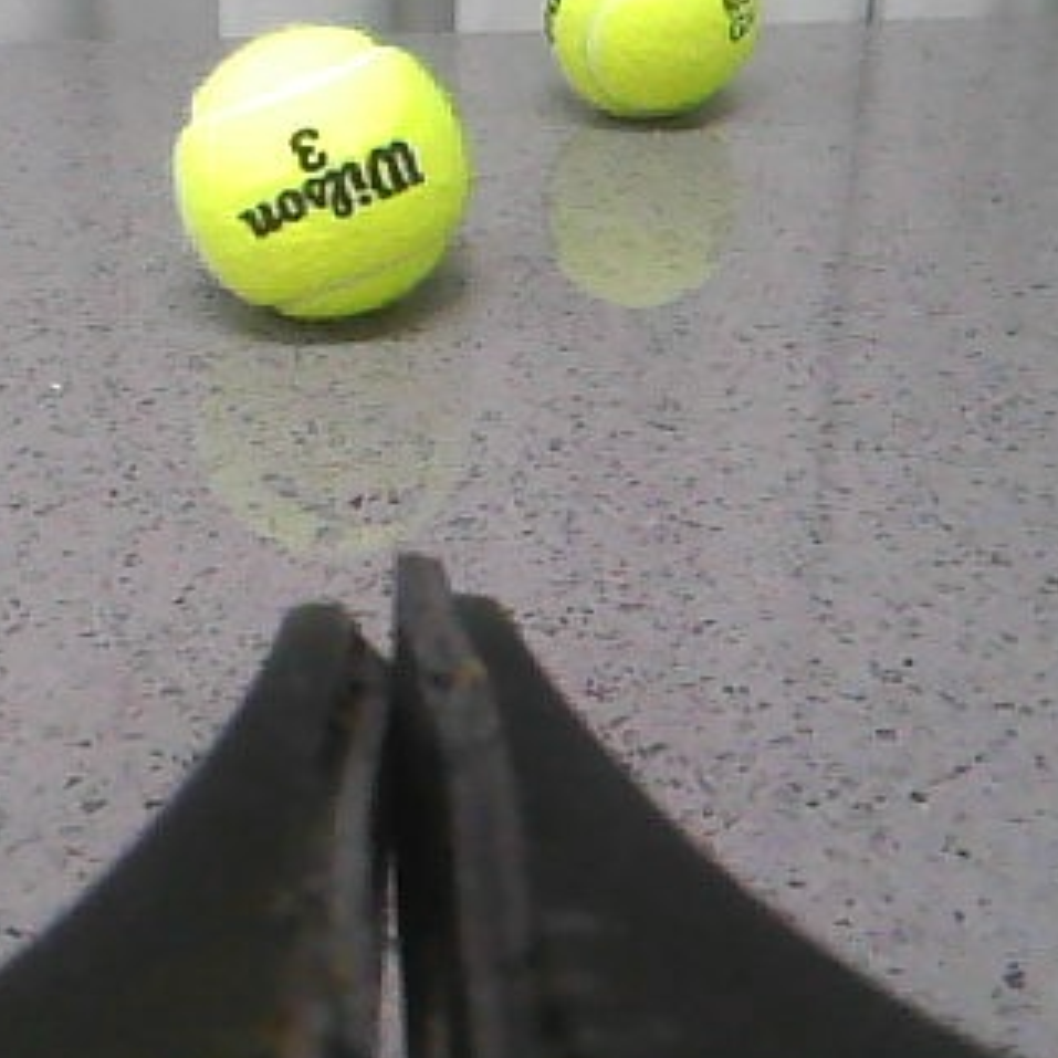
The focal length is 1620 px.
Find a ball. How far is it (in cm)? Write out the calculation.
Pixel: (320, 147)
Opposite edges: (174, 172), (469, 172)
Size in the image = 469 − 174 = 295 px
Physical size ≈ 7.0 cm
Distance = focal length × physical size ÷ size in the image = 1620 × 7.0 ÷ 295 = 38.4 cm
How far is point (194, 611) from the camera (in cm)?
28.7
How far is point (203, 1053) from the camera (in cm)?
6.4
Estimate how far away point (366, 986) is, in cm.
8.0
